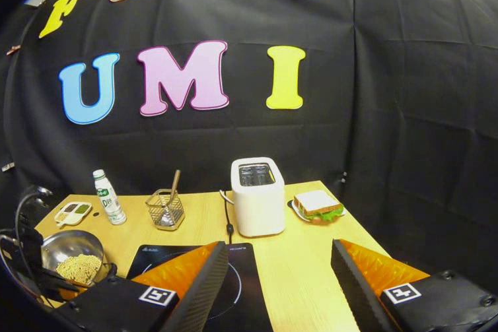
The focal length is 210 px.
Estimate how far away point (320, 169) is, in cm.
105.5
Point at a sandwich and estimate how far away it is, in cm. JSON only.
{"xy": [320, 208], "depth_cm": 54.1}
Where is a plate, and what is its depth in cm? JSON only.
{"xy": [290, 203], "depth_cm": 66.7}
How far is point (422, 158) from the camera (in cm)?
72.9
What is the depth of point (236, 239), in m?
0.493
